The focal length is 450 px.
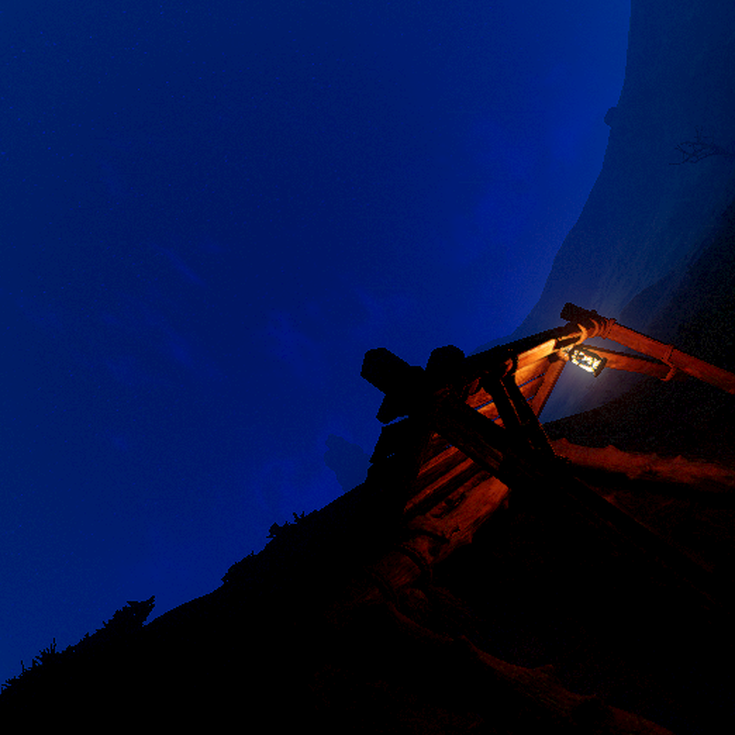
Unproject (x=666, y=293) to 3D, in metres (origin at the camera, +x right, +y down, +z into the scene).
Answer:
(28.49, -6.77, 40.92)

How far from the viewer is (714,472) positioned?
19.1 feet

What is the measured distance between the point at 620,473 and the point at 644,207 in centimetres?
8676

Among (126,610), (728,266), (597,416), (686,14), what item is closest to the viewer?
(126,610)

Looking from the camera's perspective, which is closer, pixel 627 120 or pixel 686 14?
pixel 686 14

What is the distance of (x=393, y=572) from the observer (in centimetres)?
439

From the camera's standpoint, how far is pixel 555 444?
733cm

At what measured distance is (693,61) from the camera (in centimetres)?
5541

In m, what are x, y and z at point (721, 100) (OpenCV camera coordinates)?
(39.49, -29.29, 48.54)

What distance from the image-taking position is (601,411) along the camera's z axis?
10592 millimetres

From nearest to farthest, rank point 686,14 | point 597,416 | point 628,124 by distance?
point 597,416 < point 686,14 < point 628,124

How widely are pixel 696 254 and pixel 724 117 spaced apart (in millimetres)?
22769

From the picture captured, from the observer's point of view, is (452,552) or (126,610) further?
(126,610)

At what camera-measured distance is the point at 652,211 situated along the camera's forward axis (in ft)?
234

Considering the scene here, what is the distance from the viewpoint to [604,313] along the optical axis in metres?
76.4

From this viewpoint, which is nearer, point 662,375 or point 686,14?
point 662,375

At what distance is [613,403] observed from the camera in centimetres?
1137

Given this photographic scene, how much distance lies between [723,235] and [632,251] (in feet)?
167

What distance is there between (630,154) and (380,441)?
9607 cm

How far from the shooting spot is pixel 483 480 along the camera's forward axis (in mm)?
6637

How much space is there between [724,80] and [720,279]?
44.6 m

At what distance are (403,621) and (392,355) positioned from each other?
224 cm

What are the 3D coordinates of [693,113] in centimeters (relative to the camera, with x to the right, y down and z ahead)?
(4114, -3153, 5508)
